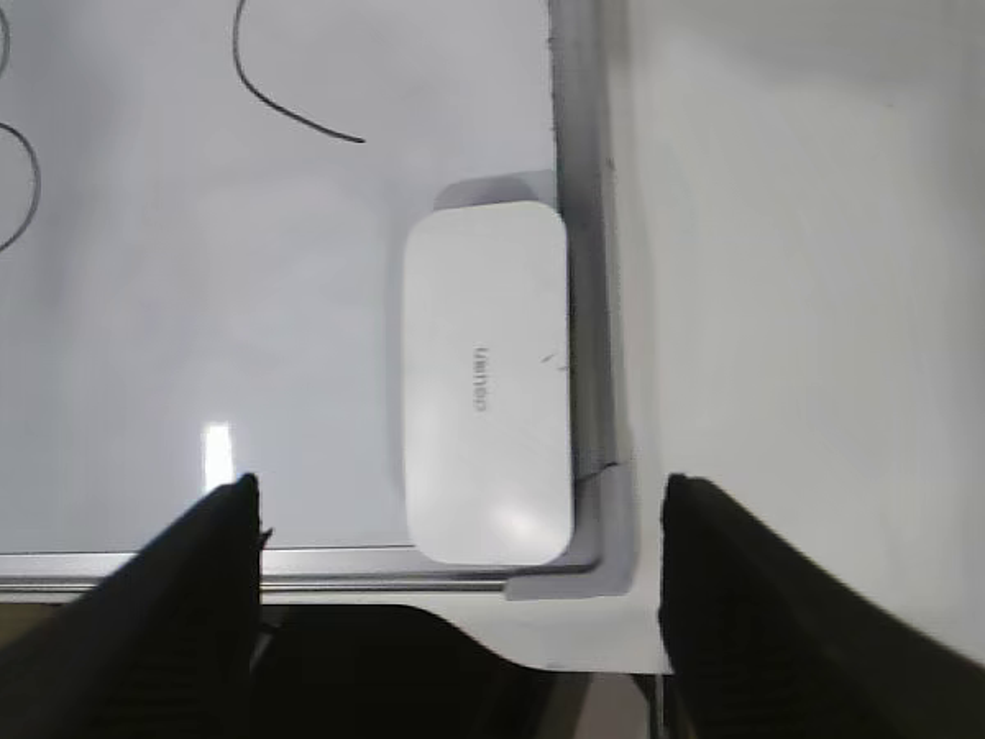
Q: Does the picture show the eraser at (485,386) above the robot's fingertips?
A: yes
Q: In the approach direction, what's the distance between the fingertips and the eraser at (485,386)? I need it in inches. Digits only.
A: 6.5
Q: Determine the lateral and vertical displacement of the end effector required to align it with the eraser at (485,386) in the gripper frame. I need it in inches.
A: 0.5 to the right and 2.2 down
